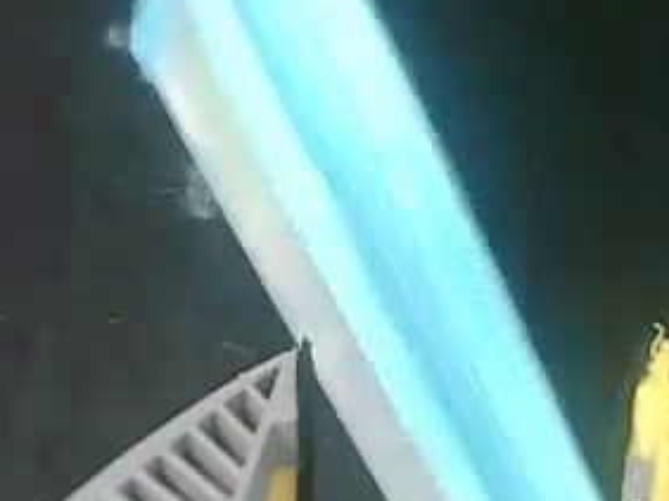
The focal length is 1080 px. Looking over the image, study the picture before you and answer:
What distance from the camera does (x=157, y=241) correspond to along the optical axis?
10.92 inches

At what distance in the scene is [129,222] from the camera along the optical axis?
10.92 inches

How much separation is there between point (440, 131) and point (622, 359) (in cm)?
7.5

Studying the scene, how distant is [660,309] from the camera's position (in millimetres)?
270

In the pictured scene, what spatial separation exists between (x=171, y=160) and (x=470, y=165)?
0.247 feet

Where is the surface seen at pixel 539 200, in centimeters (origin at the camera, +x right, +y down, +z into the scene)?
(5.2, -1.3, 27.0)

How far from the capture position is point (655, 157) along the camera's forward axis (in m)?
0.27

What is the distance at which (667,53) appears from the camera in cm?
26.4

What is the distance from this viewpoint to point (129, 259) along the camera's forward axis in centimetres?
27.8

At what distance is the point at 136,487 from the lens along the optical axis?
0.11 meters

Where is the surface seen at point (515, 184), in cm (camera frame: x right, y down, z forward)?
(4.6, -1.7, 27.0)

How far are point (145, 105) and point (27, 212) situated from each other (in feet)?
0.13

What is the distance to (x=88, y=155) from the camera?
0.908 ft

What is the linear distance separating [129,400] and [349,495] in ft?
0.20

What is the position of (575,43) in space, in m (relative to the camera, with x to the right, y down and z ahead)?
(0.060, -0.052, 0.265)

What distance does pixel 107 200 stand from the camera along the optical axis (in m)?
0.28
